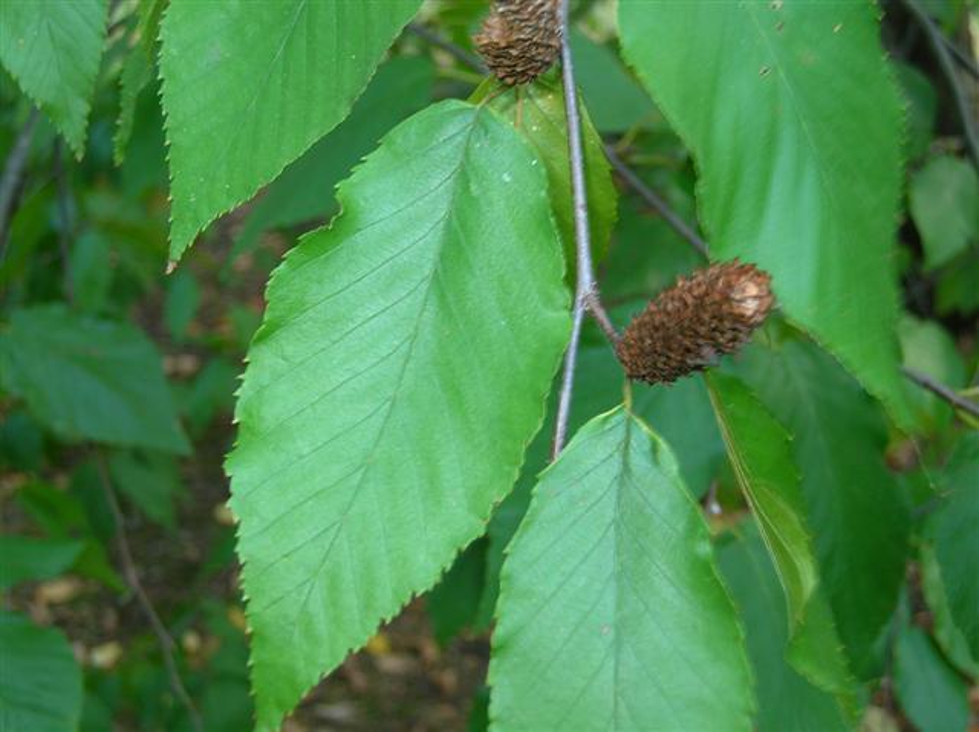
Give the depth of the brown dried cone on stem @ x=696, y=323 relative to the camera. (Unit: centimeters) 24.6
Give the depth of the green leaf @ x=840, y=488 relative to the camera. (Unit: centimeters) 35.4
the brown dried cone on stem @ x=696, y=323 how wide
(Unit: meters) 0.012
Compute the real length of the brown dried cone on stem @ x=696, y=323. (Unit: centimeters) 2.5
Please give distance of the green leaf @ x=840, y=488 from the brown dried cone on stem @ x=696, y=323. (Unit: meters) 0.120
